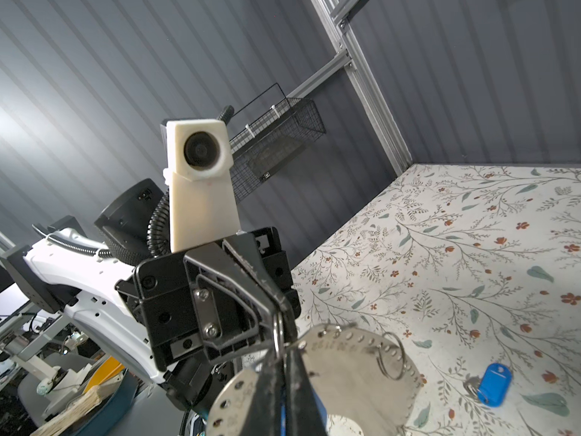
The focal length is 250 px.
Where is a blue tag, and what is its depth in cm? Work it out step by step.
Position in the image: (496, 378)
Endpoints: (486, 404), (503, 364)
Apparent size = √((503 - 486)² + (404 - 364)²) = 43 px
Actual size ≈ 4.7 cm
Distance from the camera = focal length · actual size / apparent size = 250 · 4.7 / 43 = 27.3 cm
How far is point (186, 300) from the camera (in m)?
0.159
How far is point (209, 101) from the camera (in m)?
0.686
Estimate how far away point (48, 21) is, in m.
0.571
